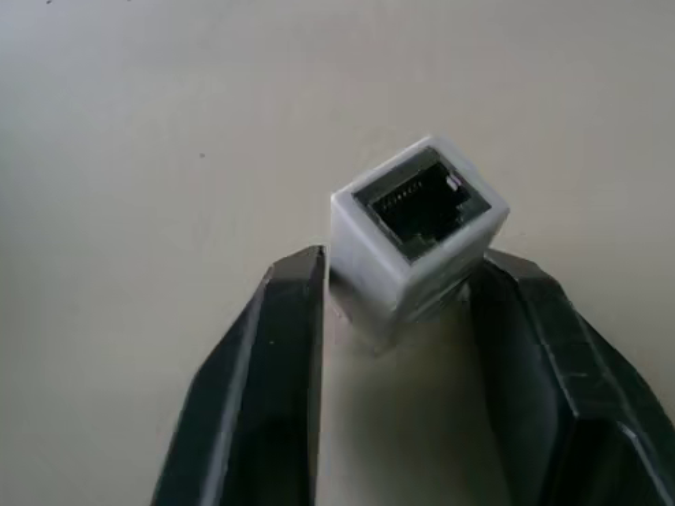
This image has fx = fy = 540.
Could you figure out which of point (215, 28) and point (256, 219) is farther away? Tell me briefly.
Answer: Between point (215, 28) and point (256, 219), the one lying at greater depth is point (215, 28).
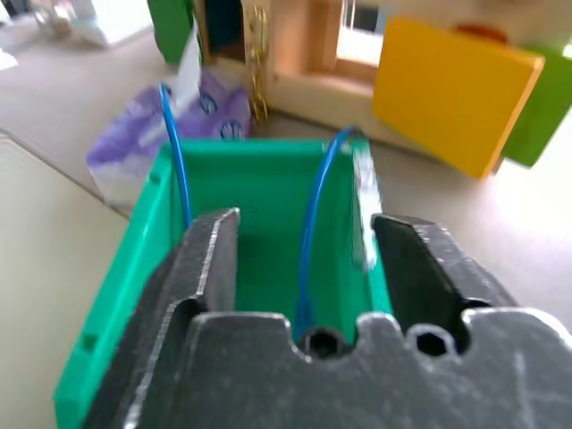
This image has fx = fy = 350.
Could you figure out which of point (230, 66) and point (358, 155) is farther away? Tell me briefly.
Answer: Between point (230, 66) and point (358, 155), the one lying at greater depth is point (230, 66).
